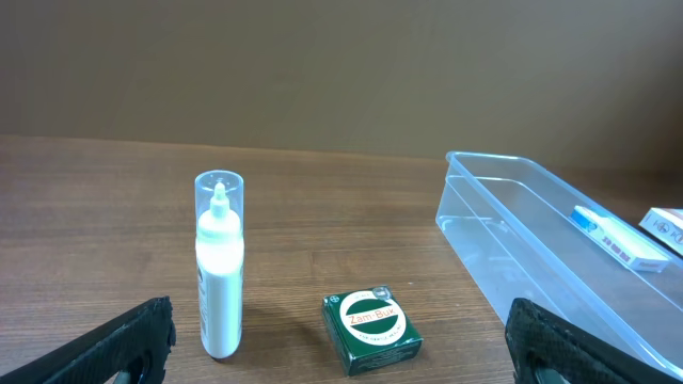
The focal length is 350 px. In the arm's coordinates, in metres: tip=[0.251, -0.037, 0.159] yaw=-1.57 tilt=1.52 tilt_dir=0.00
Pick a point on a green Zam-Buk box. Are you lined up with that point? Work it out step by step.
Green Zam-Buk box: at (376, 336)
Spot straight below the gripper: below the picture
Gap right in the picture ≈ 0.050 m
Gap up in the picture ≈ 0.116 m
Picture right, in the arm's axes = (cos(yaw), sin(yaw)) = (cos(-1.57), sin(-1.57)) = (0.001, -1.000)
Picture up, in the arm's axes = (-sin(yaw), cos(yaw)) = (1.000, 0.001)
Move = gap right × picture right + gap up × picture up = 0.050 × (0.001, -1.000) + 0.116 × (1.000, 0.001) = (0.116, -0.050) m
New position = tip + move = (0.251, -0.037) + (0.116, -0.050) = (0.367, -0.087) m
Distance to move = √(0.116² + (-0.050)²) = 0.126 m
Lined up (within 0.02 m)? 0.126 ≥ 0.02, so no
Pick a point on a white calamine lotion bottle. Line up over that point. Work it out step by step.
White calamine lotion bottle: at (219, 185)
Spot straight below the gripper: below the picture
Gap right in the picture ≈ -0.071 m
Gap up in the picture ≈ 0.119 m
Picture right, in the arm's axes = (cos(yaw), sin(yaw)) = (cos(-1.57), sin(-1.57)) = (0.001, -1.000)
Picture up, in the arm's axes = (-sin(yaw), cos(yaw)) = (1.000, 0.001)
Move = gap right × picture right + gap up × picture up = -0.071 × (0.001, -1.000) + 0.119 × (1.000, 0.001) = (0.119, 0.071) m
New position = tip + move = (0.251, -0.037) + (0.119, 0.071) = (0.370, 0.034) m
Distance to move = √(0.119² + 0.071²) = 0.139 m
Lined up to begin with (within 0.02 m)? 0.139 ≥ 0.02, so no
